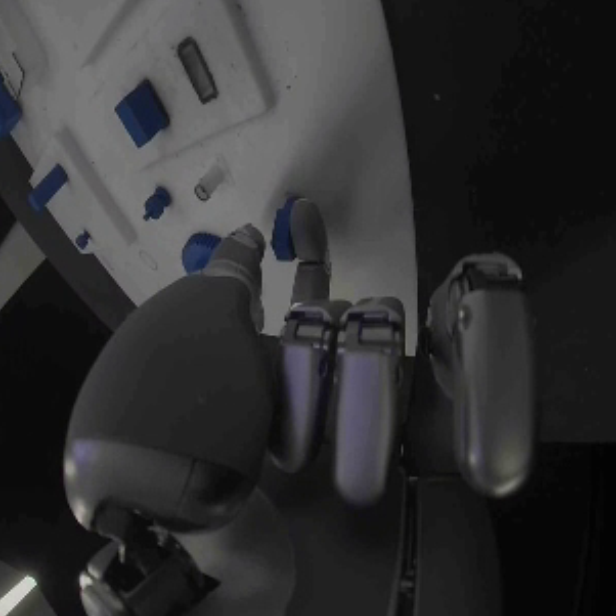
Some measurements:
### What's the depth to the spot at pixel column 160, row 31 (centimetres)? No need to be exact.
Approximately 8 cm.

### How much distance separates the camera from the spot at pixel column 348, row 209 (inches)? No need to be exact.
Approximately 5 in.

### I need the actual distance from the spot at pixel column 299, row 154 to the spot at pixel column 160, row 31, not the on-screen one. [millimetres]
Approximately 78 mm.

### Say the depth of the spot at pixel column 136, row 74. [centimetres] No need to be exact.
Approximately 10 cm.

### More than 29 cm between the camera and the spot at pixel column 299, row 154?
Nope.

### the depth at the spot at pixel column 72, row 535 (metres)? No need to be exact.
Approximately 0.82 m.

